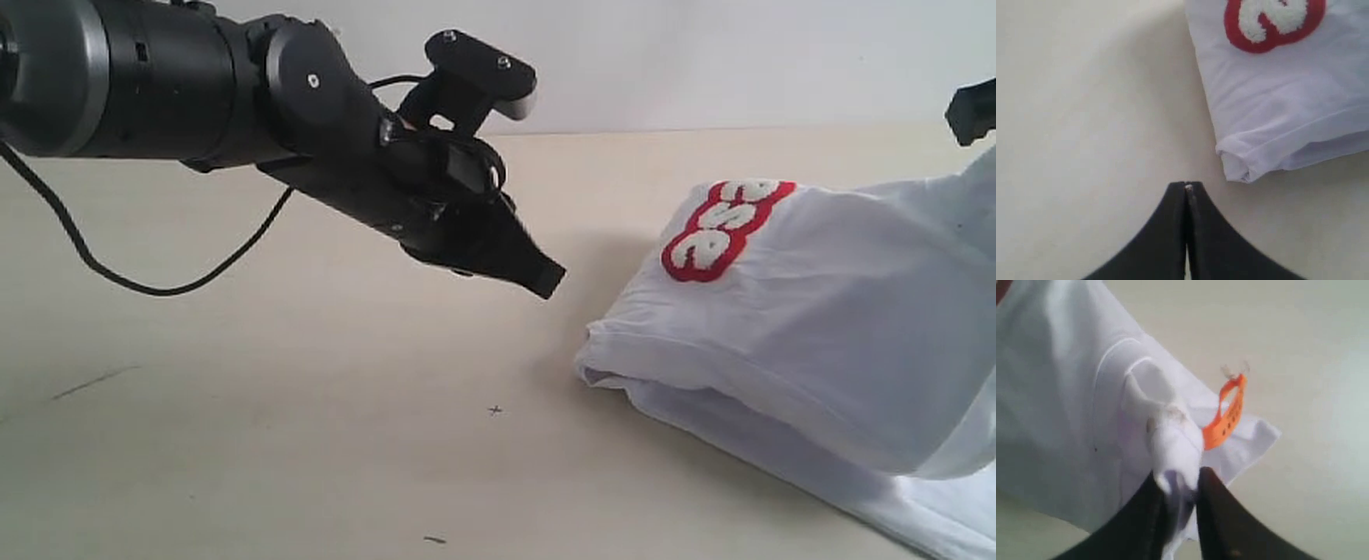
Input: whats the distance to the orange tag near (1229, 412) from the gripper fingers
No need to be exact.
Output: Looks like 9 in.
